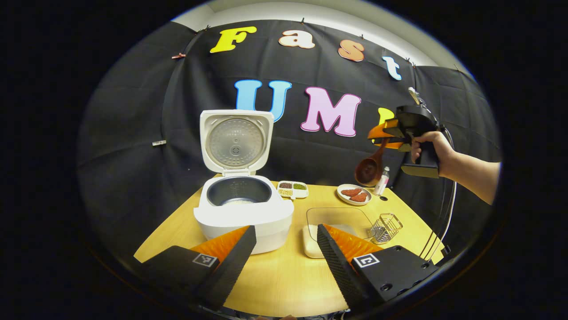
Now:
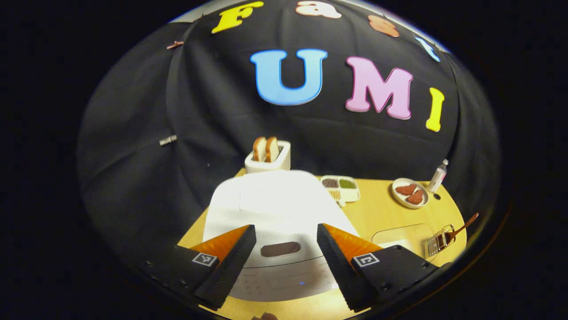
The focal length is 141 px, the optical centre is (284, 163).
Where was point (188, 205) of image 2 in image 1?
[167, 201]
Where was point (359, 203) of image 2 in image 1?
[307, 199]
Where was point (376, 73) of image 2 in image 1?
[328, 100]
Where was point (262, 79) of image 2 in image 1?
[241, 103]
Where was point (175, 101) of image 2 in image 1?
[170, 110]
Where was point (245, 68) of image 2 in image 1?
[229, 92]
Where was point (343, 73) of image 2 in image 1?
[302, 100]
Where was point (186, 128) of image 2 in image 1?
[174, 135]
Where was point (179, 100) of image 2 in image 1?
[173, 110]
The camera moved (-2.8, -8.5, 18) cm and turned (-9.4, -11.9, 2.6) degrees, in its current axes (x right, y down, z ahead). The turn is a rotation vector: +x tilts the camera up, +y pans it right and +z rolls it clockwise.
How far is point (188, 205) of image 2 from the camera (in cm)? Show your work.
Same point in image 1: (167, 201)
Lens distortion: too large to triangulate
Depth by eye ≈ 71.9 cm
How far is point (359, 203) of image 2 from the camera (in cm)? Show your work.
Same point in image 1: (307, 199)
Lens distortion: too large to triangulate
Depth by eye ≈ 44.6 cm
